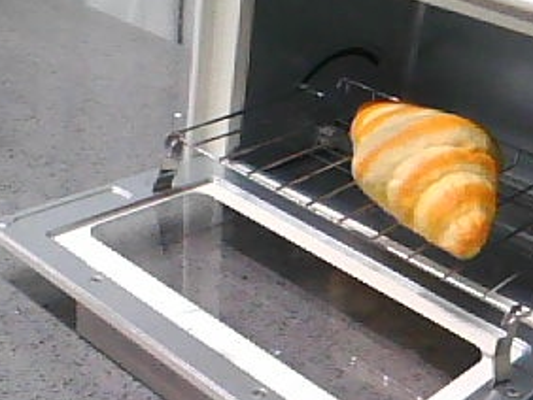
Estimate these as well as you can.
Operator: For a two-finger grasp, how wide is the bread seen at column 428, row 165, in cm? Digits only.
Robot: 6.7
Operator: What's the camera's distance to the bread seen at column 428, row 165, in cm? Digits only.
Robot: 48.4
